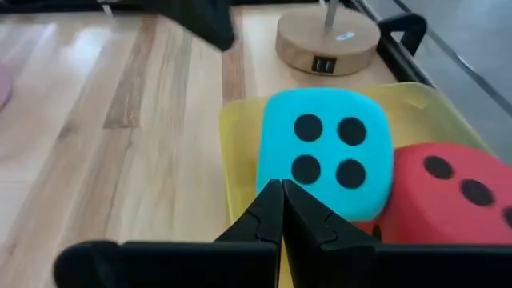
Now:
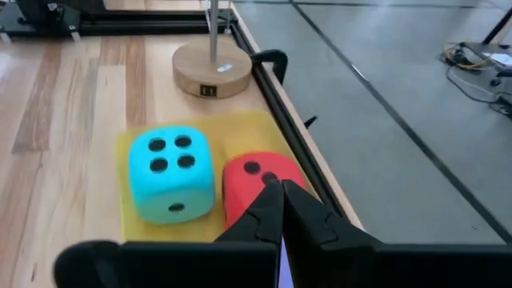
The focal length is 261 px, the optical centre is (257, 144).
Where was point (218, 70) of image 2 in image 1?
[336, 38]
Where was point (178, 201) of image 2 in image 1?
hidden
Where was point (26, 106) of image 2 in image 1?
[120, 78]
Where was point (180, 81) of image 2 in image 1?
[286, 53]
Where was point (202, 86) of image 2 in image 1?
[316, 57]
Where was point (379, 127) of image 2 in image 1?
[495, 132]
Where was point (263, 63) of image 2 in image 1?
[392, 33]
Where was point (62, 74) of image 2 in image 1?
[157, 46]
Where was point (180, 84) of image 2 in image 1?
[285, 57]
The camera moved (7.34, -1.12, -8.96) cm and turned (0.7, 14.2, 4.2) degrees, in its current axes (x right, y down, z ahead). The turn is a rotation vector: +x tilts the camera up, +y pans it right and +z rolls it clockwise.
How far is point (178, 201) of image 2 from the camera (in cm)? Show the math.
In image 1: hidden, so can't triangulate
Depth ≈ 25.6 cm
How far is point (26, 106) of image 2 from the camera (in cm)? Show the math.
In image 1: (120, 78)
Lens distortion: small
With the camera's turn undone = (120, 78) rotated by (-0.7, -14.2, -4.2) degrees = (18, 84)
Disparity in y = 84 - 106 = -22 px
Pixels from centre = 84 - 144 = -60 px
Depth = (focal length × move down - pixels from centre × move ahead) / disparity = (261 × (-1.12) - (-60) × (-8.96)) / (-22) = (-292.32 - 537.6) / (-22) = -829.92 / (-22) = 37.7 cm
